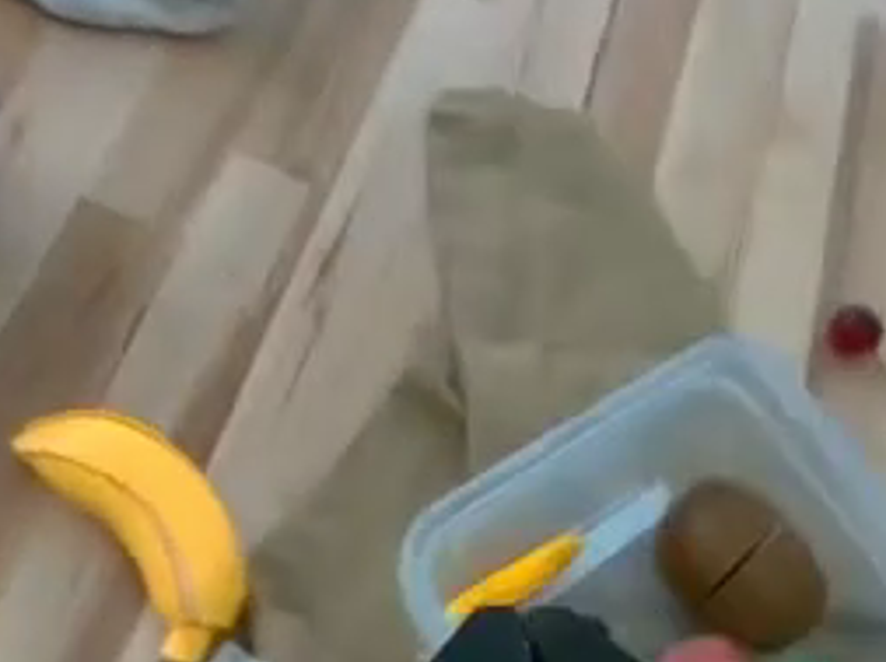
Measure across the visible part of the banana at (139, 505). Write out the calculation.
Real span ~ 9.1 cm
Endpoints: (71, 411), (229, 629)
Span in the image = sqrt((229 - 71)**2 + (629 - 411)**2) = 269 px
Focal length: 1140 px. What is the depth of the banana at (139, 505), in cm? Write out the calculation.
Depth = focal length * real span / span in the image = 1140 * 9.1 / 269 = 38.6 cm
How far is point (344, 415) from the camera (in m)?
0.436
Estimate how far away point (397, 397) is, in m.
0.443
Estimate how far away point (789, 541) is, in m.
0.404
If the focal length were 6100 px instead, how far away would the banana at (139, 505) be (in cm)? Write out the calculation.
Depth = focal length * real span / span in the image = 6100 * 9.1 / 269 = 206.4 cm
